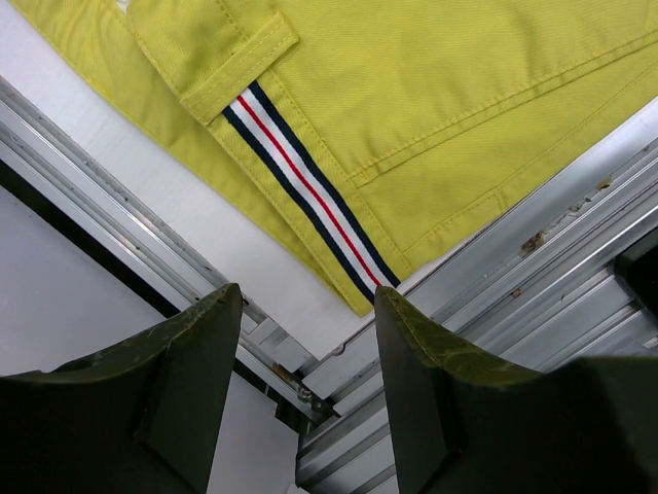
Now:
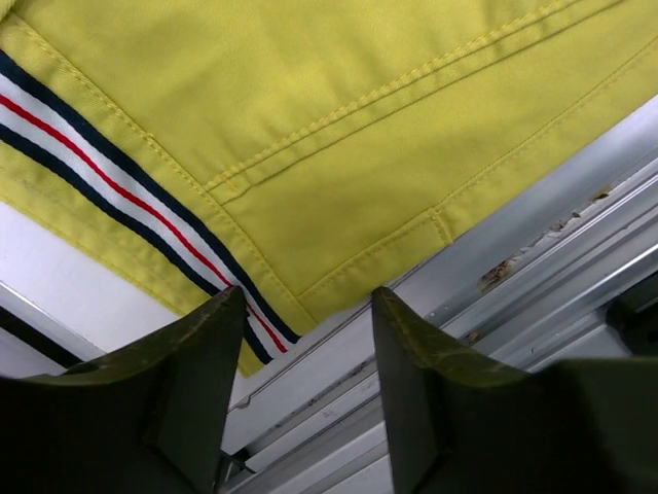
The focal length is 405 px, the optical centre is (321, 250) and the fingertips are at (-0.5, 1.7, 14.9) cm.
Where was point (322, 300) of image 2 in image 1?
[420, 254]
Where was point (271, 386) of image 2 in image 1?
[364, 334]
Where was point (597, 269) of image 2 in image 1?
[603, 236]
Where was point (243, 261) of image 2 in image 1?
[367, 229]
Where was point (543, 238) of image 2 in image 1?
[565, 216]
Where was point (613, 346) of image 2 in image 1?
[620, 291]
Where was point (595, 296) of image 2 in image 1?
[604, 254]
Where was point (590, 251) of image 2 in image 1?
[598, 225]
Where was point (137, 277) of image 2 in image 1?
[285, 238]
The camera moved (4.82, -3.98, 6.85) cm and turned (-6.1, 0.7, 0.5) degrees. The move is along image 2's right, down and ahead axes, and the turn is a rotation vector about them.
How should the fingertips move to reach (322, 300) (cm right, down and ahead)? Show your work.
Same point in image 1: (420, 254)
Lens distortion: small
Corrected for the turn = (420, 254) rotated by (6.1, -0.7, -0.5) degrees = (415, 210)
Parallax in x = 415 − 322 = 93 px
Pixels from centre = 415 − 321 = 94 px
Depth = (focal length × move right − pixels from centre × move ahead) / parallax = (405 × 4.82 − 94 × 6.85) / 93 = (1952.1 − 643.9) / 93 = 1308.2 / 93 = 14.1 cm
Right of the camera = (x − centre x) × depth / focal length = (322 − 321) × 14.1 / 405 = 0.0 cm
Down from the camera = (y − centre y) × depth / focal length = (300 − 250) × 14.1 / 405 = 1.7 cm
From the fingertips = (right, down, depth) − fingertips = (0.0, 1.7, 14.1) − (-0.5, 1.7, 14.9) = (0.5, 0.0, -0.8) cm
Between the fingers? yes
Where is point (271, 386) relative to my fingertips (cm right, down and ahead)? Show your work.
Same point in image 1: (364, 334)
Lens distortion: small
Corrected for the turn = (364, 334) rotated by (6.1, -0.7, -0.5) degrees = (359, 289)
Parallax in y = 289 − 386 = -97 px
Pixels from centre = 289 − 250 = 39 px
Depth = (focal length × move down − pixels from centre × move ahead) / parallax = (405 × (-3.98) − 39 × 6.85) / (-97) = (-1611.9 − 267.15) / (-97) = -1879.05 / (-97) = 19.4 cm
Right of the camera = (x − centre x) × depth / focal length = (271 − 321) × 19.4 / 405 = -2.4 cm
Down from the camera = (y − centre y) × depth / focal length = (386 − 250) × 19.4 / 405 = 6.5 cm
From the fingertips = (right, down, depth) − fingertips = (-2.4, 6.5, 19.4) − (-0.5, 1.7, 14.9) = (-1.9, 4.8, 4.5) cm
Between the fingers? no
